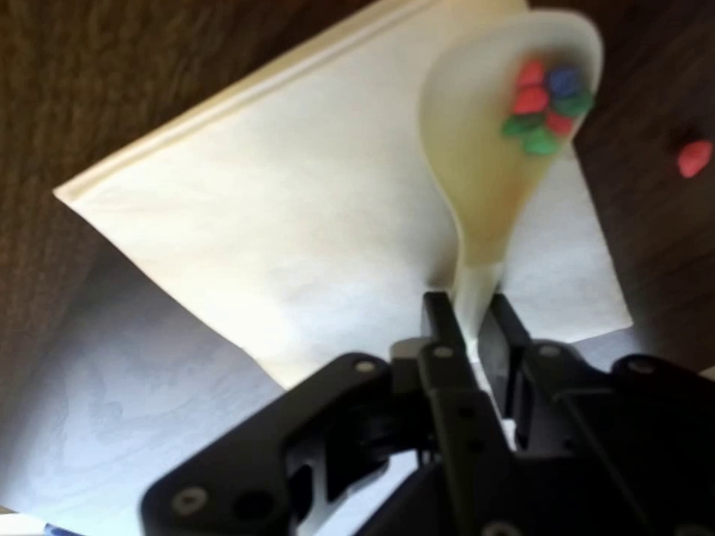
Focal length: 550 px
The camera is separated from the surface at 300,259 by 0.162 m.
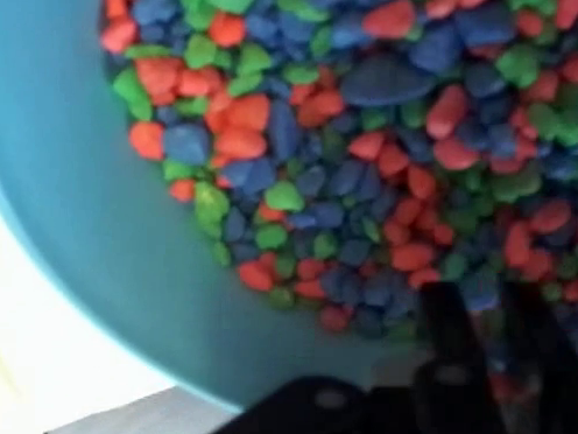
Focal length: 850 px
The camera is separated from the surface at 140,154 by 0.172 m.
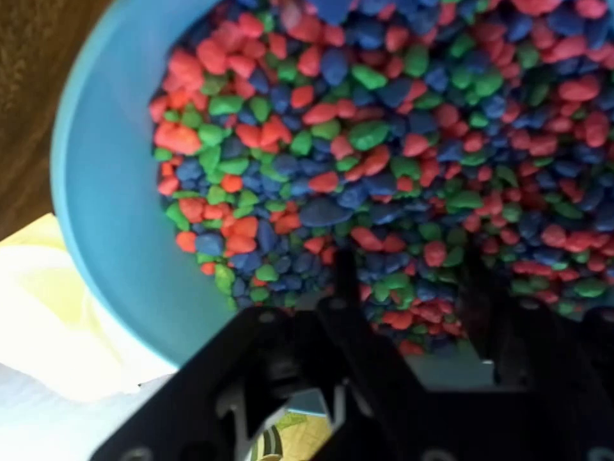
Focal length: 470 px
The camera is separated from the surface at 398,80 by 0.118 m.
